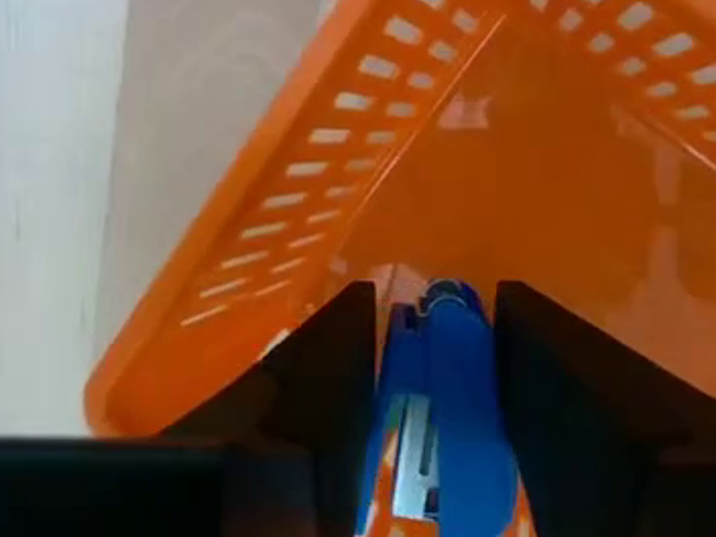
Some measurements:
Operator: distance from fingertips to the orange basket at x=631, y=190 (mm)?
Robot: 59 mm
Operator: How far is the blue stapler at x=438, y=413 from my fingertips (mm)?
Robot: 20 mm
